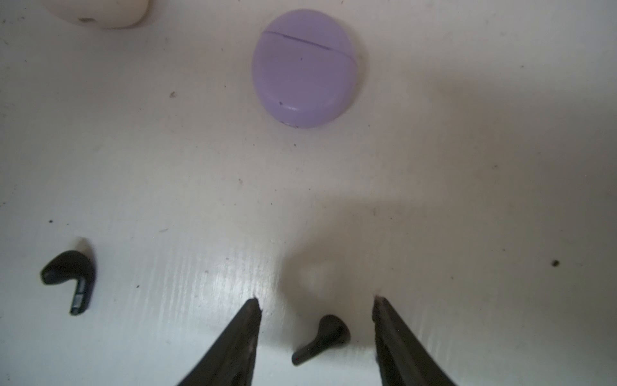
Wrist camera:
How far to the side of the end effector does the black earbud at column 321, row 337 lie? Tell me briefly.
Looks like 4 millimetres right.
Which way and how far, horizontally and vertically, to line the fingers up with the closed lavender case at column 302, row 67? Answer in a sentence.
That's 4 millimetres left and 89 millimetres up.
From the tips of the fingers, how far forward along the approach axis is the closed lavender case at column 302, row 67? Tell me briefly.
Approx. 45 millimetres.
In the wrist camera, up or down from the end effector centerline, how far is the black earbud at column 321, row 337? Tell me briefly.
Looks like 21 millimetres down.
Find the depth of the black earbud at column 321, row 337. Tell me briefly.
105 millimetres, roughly.
